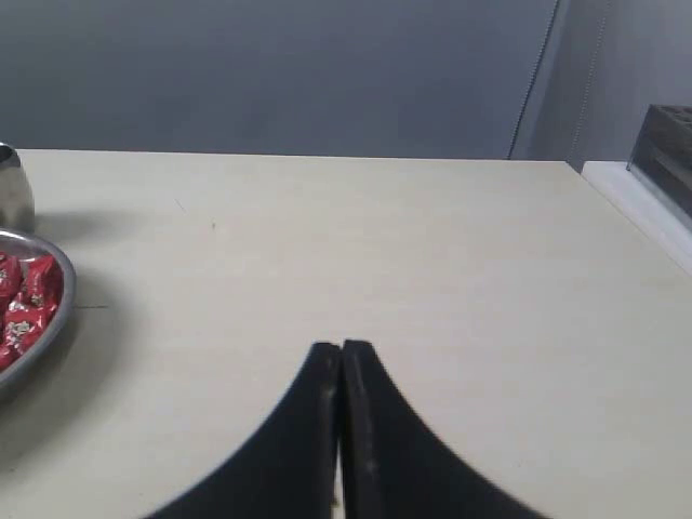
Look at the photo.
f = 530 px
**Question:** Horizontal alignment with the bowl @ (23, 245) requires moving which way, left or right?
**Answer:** Left

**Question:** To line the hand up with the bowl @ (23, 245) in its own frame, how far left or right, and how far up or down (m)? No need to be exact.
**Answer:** 0.25 m left, 0.08 m down

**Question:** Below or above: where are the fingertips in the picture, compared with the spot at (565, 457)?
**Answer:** Above

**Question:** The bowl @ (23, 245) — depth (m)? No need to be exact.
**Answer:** 0.42 m

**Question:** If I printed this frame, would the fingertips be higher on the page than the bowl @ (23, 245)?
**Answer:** No

